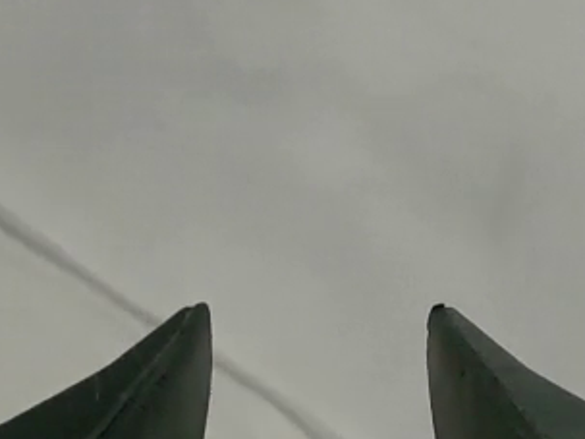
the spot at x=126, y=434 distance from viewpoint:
8.6 centimeters
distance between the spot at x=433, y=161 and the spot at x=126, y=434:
19.3 centimeters
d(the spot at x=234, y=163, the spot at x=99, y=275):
6.2 centimeters
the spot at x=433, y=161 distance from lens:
26.1 centimeters
